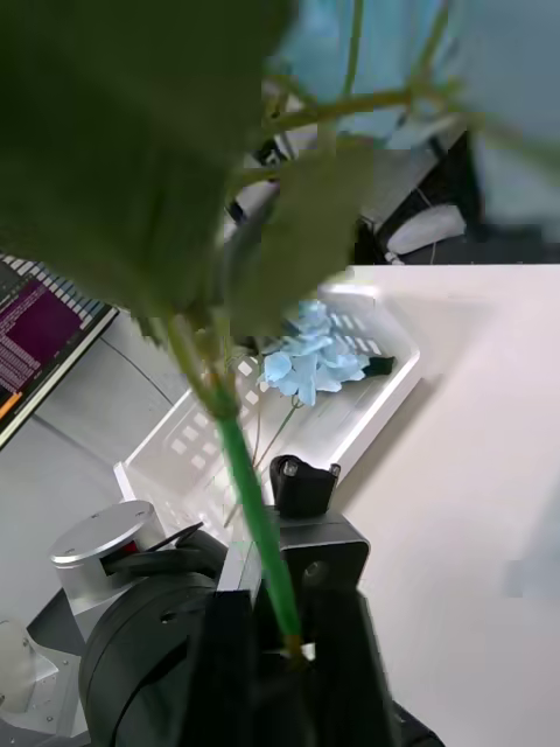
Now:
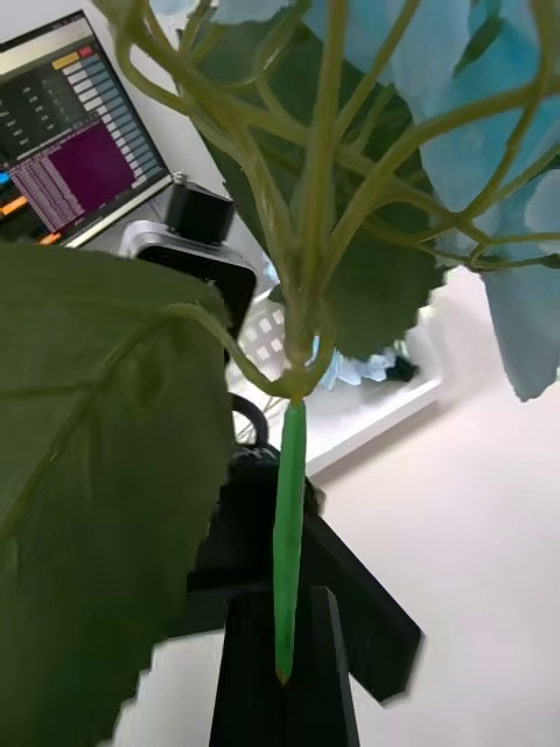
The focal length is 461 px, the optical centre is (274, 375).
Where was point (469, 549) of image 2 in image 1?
[519, 498]
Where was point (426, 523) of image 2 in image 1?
[463, 493]
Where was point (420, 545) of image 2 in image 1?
[467, 517]
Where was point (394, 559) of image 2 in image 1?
[447, 544]
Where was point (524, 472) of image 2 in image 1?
[538, 402]
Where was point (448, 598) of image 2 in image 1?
[521, 557]
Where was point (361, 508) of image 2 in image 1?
[391, 509]
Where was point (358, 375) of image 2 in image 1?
[337, 381]
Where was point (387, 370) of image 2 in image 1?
[364, 369]
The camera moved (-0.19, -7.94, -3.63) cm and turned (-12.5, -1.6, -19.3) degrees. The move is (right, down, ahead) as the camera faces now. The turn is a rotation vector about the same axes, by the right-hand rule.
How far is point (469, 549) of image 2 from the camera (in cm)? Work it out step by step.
Same point in image 1: (519, 498)
Lens distortion: small
Without the rotation = (519, 498) rotated by (12.5, 1.6, 19.3) degrees = (486, 470)
Shift in y = 470 - 549 = -79 px
Pixels from centre = 470 - 375 = 95 px
Depth = (focal length * move down - pixels from centre * move ahead) / shift = (461 * (-7.94) - 95 * (-3.63)) / (-79) = (-3660.34 - (-344.85)) / (-79) = -3315.49 / (-79) = 42.0 cm
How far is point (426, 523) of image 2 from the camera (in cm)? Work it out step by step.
Same point in image 1: (463, 493)
Lens distortion: small
Without the rotation = (463, 493) rotated by (12.5, 1.6, 19.3) degrees = (437, 448)
Shift in y = 448 - 523 = -75 px
Pixels from centre = 448 - 375 = 73 px
Depth = (focal length * move down - pixels from centre * move ahead) / shift = (461 * (-7.94) - 73 * (-3.63)) / (-75) = (-3660.34 - (-264.99)) / (-75) = -3395.35 / (-75) = 45.3 cm
